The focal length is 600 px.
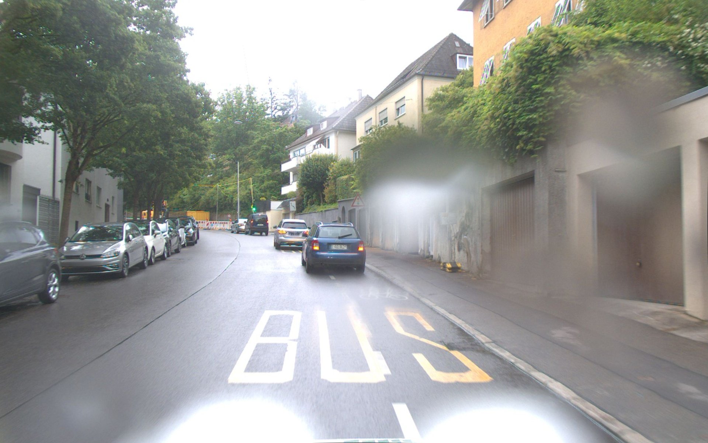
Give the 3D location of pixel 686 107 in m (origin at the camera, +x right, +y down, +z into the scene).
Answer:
(4.59, -1.48, 8.36)

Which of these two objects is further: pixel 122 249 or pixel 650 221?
pixel 122 249

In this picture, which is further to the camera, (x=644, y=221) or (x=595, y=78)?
(x=595, y=78)

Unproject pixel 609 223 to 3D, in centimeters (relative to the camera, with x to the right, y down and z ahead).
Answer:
(455, 10, 1084)

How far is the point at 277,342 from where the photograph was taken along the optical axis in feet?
24.3

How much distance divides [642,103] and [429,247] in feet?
36.5

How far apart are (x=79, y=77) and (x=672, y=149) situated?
43.4ft

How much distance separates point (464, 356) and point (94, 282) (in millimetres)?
11664

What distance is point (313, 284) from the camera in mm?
14225

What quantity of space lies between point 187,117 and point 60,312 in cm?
1406

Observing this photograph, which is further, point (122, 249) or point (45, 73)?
point (122, 249)

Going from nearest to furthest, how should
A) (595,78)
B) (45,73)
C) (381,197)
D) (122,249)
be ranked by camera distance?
(595,78) → (45,73) → (122,249) → (381,197)

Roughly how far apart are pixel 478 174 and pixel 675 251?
7534 mm

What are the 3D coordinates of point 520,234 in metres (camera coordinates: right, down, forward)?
(3.75, 0.38, 13.87)

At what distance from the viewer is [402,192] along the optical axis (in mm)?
22751

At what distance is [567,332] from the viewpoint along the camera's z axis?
26.1ft

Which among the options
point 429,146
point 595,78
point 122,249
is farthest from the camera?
point 429,146

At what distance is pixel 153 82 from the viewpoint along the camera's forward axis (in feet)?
65.4

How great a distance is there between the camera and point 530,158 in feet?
41.5

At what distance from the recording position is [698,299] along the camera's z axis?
810cm

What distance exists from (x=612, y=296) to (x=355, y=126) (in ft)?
186

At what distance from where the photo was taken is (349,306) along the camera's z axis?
11.0 metres

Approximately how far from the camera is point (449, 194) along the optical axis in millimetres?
17631
